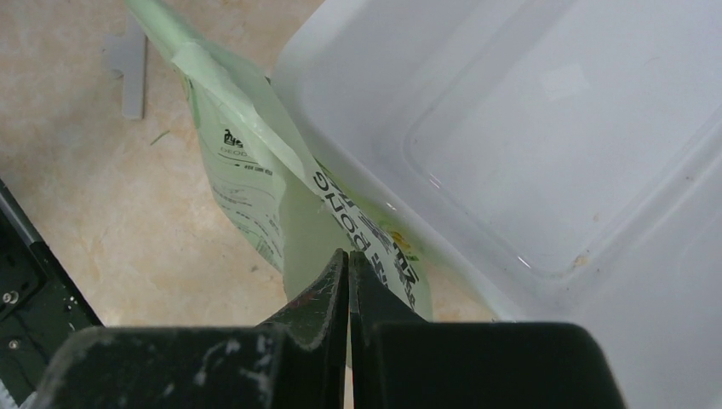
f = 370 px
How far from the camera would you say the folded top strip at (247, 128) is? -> Somewhere near 5.0 in.
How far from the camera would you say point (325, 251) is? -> Somewhere near 5.9 in.
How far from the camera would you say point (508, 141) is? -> Somewhere near 13.7 in.
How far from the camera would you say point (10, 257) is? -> Somewhere near 15.9 in.
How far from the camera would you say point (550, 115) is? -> Somewhere near 13.6 in.
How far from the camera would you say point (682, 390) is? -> Somewhere near 7.6 in.
